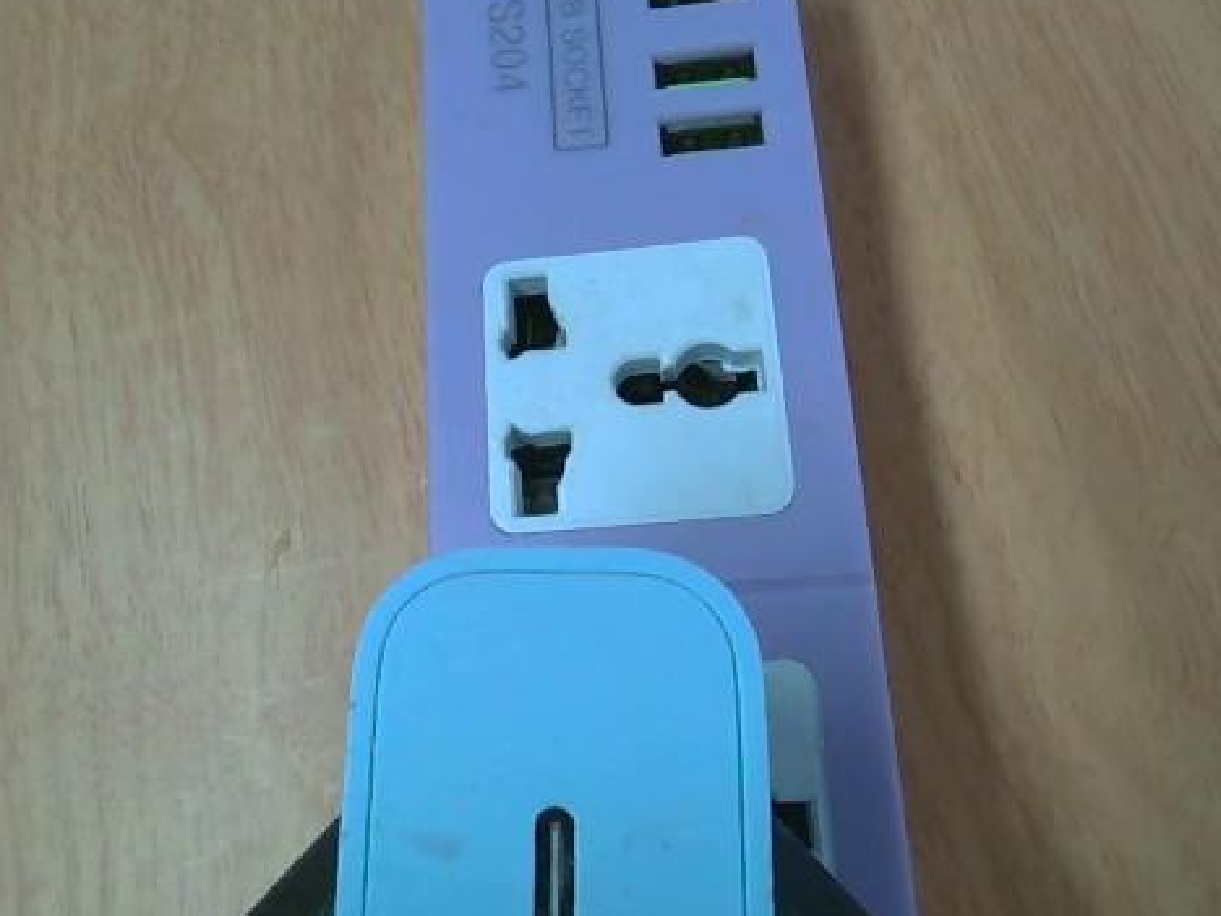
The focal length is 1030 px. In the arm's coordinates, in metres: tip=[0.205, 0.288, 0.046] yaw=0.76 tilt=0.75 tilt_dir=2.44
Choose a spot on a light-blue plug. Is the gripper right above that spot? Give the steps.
Light-blue plug: at (554, 768)
Going straight down, the gripper lands at: (552, 862)
Gap right in the image ≈ 0.003 m
Gap up in the image ≈ 0.008 m
Image right, in the arm's axes = (cos(yaw), sin(yaw)) = (cos(0.76), sin(0.76)) = (0.725, 0.689)
Image up, in the arm's axes = (-sin(yaw), cos(yaw)) = (-0.689, 0.725)
Move = gap right * image right + gap up * image up = 0.003 * (0.725, 0.689) + 0.008 * (-0.689, 0.725) = (-0.003, 0.008) m
Goal = tip + move = (0.205, 0.288) + (-0.003, 0.008) = (0.202, 0.296) m
Length of the move = sqrt((-0.003)^2 + 0.008^2) = 0.009 m
Lined up (within 0.02 m)? 0.009 < 0.02, so yes
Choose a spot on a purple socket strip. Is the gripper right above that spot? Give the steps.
Purple socket strip: at (637, 272)
Going straight down, the gripper lands at: (552, 862)
Gap right in the image ≈ 0.009 m
Gap up in the image ≈ 0.066 m
Image right, in the arm's axes = (cos(yaw), sin(yaw)) = (cos(0.76), sin(0.76)) = (0.725, 0.689)
Image up, in the arm's axes = (-sin(yaw), cos(yaw)) = (-0.689, 0.725)
Move = gap right * image right + gap up * image up = 0.009 * (0.725, 0.689) + 0.066 * (-0.689, 0.725) = (-0.039, 0.054) m
Goal = tip + move = (0.205, 0.288) + (-0.039, 0.054) = (0.166, 0.342) m
Length of the move = sqrt((-0.039)^2 + 0.054^2) = 0.067 m
Lined up (within 0.02 m)? 0.067 >= 0.02, so no
